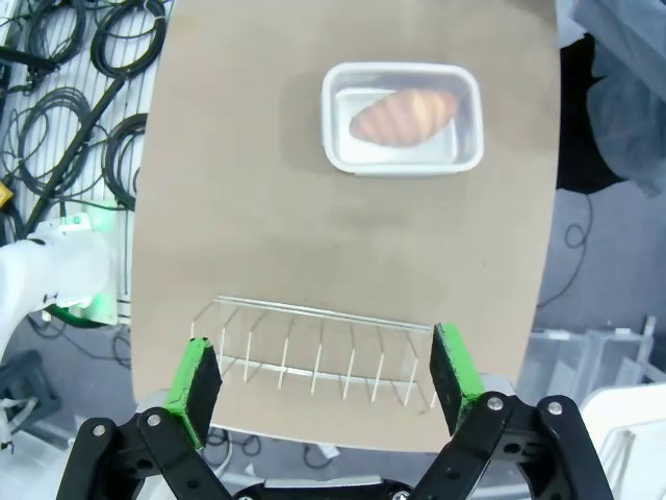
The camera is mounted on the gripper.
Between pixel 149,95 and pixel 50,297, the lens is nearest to pixel 50,297.
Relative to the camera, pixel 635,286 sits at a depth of 1366 millimetres.
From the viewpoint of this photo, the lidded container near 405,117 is 453 millimetres away.
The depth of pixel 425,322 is 505 millimetres.
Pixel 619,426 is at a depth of 547 millimetres.
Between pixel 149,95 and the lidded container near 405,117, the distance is 494 millimetres.
